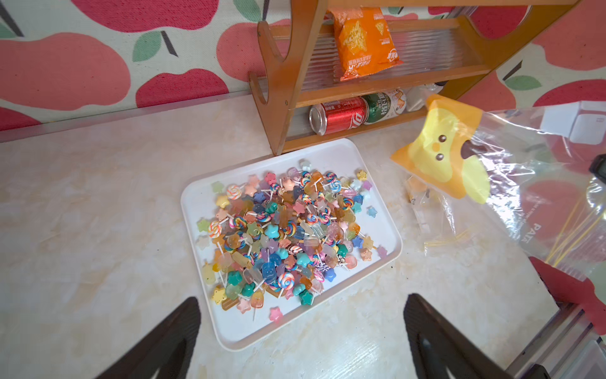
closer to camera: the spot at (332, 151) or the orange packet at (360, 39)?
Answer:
orange packet at (360, 39)
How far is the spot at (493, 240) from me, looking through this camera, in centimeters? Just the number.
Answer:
51.6
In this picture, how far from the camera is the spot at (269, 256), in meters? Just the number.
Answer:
0.340
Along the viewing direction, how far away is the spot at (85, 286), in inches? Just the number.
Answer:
12.3
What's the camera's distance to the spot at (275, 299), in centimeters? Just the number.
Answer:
36.2
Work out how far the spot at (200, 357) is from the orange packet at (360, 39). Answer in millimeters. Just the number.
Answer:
515
